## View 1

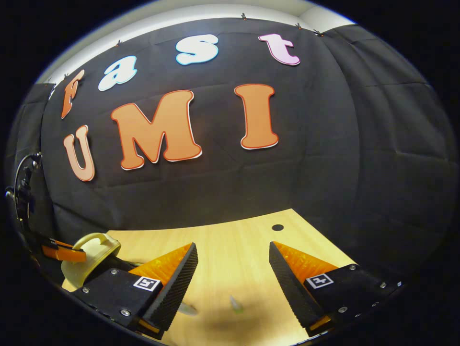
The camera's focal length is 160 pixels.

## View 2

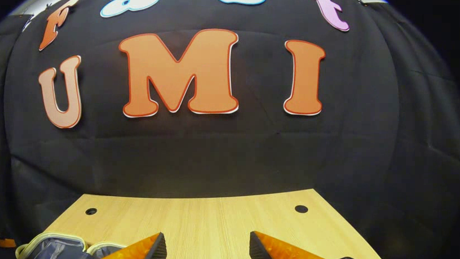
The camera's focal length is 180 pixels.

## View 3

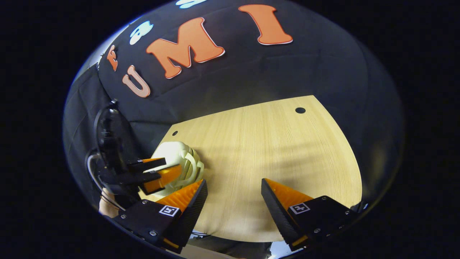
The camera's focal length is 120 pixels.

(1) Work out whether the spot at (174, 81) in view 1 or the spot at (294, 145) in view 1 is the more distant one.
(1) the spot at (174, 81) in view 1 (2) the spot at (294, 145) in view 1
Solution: (2)
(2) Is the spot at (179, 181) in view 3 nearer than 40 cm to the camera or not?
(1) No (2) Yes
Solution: (2)
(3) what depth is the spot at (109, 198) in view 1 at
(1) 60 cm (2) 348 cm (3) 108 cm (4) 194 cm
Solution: (1)
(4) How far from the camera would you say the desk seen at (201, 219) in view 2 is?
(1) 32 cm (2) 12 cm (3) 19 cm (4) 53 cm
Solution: (4)
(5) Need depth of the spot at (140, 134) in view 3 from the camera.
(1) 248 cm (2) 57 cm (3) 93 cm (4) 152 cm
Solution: (3)
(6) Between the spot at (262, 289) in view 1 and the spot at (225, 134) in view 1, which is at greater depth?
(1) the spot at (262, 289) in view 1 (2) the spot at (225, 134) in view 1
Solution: (2)
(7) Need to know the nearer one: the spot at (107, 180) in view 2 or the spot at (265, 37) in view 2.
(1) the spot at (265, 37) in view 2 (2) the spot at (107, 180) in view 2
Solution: (1)
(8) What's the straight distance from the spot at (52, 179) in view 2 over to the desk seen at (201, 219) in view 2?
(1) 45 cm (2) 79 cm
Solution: (2)
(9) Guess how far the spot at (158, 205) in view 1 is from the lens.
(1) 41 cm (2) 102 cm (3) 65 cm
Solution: (3)
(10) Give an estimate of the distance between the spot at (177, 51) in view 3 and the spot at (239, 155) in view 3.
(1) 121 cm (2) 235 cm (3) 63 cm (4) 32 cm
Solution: (3)
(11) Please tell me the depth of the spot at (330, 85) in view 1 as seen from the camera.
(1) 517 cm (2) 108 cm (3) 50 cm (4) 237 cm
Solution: (3)
